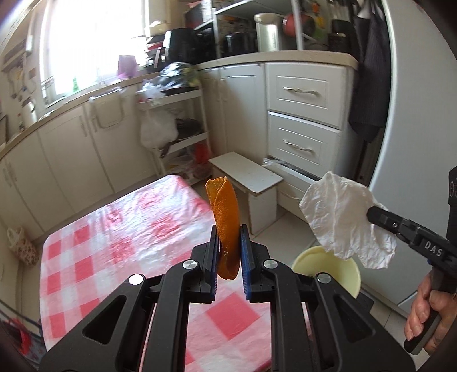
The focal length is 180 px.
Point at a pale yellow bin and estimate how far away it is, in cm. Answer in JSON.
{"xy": [343, 269], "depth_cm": 41.8}
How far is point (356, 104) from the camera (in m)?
0.438
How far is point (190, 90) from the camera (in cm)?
87.8
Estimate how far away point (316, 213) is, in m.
0.174
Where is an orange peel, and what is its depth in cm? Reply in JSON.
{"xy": [224, 212], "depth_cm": 11.2}
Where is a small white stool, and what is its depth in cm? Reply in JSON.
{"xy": [248, 177], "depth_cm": 77.2}
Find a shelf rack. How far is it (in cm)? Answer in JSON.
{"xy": [174, 120], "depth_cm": 91.9}
